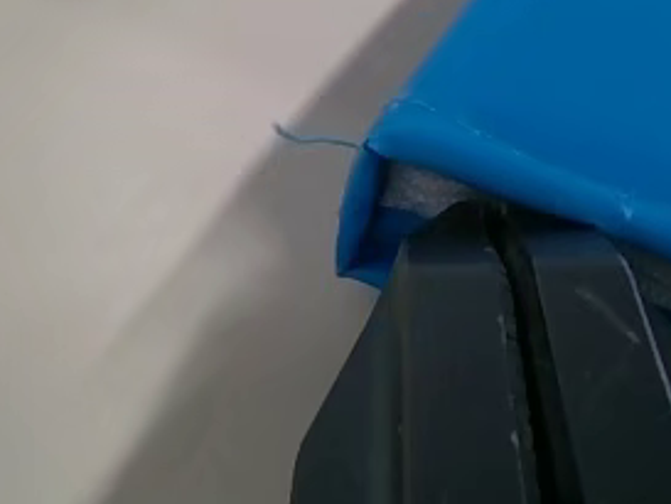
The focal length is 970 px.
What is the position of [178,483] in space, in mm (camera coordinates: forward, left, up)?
(101, 15, -23)

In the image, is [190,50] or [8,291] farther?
[190,50]

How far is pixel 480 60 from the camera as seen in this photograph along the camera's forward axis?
0.316ft

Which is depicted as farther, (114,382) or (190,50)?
(190,50)

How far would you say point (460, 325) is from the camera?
0.241ft

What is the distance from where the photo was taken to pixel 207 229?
120 mm

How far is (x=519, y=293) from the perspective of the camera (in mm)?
80

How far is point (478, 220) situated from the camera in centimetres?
9.1

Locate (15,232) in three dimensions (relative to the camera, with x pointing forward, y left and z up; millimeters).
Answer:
(119, 38, 3)

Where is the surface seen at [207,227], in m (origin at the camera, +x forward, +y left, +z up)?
(0.120, 0.015, 0.003)

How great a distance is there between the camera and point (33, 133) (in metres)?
0.127

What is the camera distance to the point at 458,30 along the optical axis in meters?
0.101

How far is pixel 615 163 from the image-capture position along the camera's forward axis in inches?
3.44

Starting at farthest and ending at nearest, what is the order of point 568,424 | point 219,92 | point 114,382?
point 219,92
point 114,382
point 568,424

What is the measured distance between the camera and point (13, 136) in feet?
0.416

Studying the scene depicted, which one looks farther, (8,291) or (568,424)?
(8,291)

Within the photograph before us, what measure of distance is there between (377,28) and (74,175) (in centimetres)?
5.1

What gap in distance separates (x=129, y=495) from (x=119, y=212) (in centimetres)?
3.6

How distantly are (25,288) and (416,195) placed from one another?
4.7 cm

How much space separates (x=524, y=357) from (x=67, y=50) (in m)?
0.092

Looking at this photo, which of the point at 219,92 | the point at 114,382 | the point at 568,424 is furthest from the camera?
the point at 219,92
